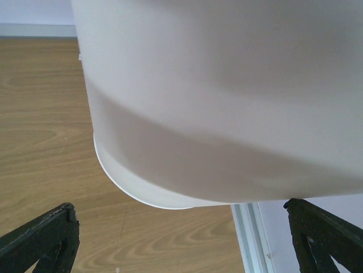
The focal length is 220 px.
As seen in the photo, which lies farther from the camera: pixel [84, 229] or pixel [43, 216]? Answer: Pixel [84, 229]
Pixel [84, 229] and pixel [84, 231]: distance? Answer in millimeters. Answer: Roughly 3 millimetres
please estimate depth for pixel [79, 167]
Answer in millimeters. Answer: Roughly 273 millimetres
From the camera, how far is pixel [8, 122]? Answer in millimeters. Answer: Roughly 265 millimetres
